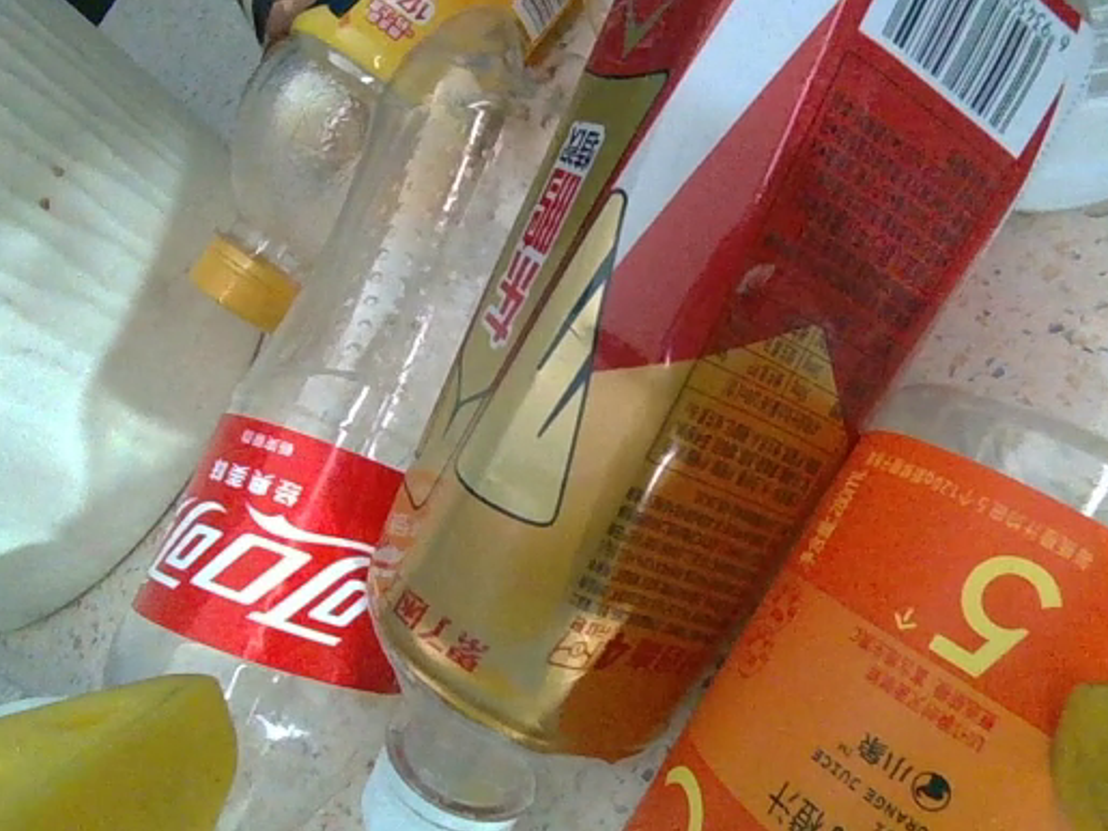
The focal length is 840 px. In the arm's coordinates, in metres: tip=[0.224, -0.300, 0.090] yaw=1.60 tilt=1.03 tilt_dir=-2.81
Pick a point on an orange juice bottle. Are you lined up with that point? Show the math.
Orange juice bottle: at (930, 698)
Where the gripper would land if it went straight down: (713, 745)
Error right in the picture ≈ 0.029 m
Error up in the picture ≈ 0.003 m
Picture right, in the arm's axes = (cos(yaw), sin(yaw)) = (cos(1.60), sin(1.60)) = (-0.029, 1.000)
Picture up, in the arm's axes = (-sin(yaw), cos(yaw)) = (-1.000, -0.029)
Move = error right · picture right + error up · picture up = 0.029 · (-0.029, 1.000) + 0.003 · (-1.000, -0.029) = (-0.004, 0.029) m
Target = tip + move = (0.224, -0.300) + (-0.004, 0.029) = (0.220, -0.271) m
Length of the move = √((-0.004)² + 0.029²) = 0.029 m
Lined up (within 0.02 m)? 0.029 ≥ 0.02, so no
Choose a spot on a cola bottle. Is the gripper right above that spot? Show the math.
Cola bottle: at (263, 569)
Where the gripper would land if it went straight down: (713, 745)
Error right in the picture ≈ -0.094 m
Error up in the picture ≈ 0.036 m
Picture right, in the arm's axes = (cos(yaw), sin(yaw)) = (cos(1.60), sin(1.60)) = (-0.029, 1.000)
Picture up, in the arm's axes = (-sin(yaw), cos(yaw)) = (-1.000, -0.029)
Move = error right · picture right + error up · picture up = -0.094 · (-0.029, 1.000) + 0.036 · (-1.000, -0.029) = (-0.033, -0.095) m
Target = tip + move = (0.224, -0.300) + (-0.033, -0.095) = (0.191, -0.395) m
Length of the move = √((-0.033)² + (-0.095)²) = 0.101 m
Lined up (within 0.02 m)? 0.101 ≥ 0.02, so no
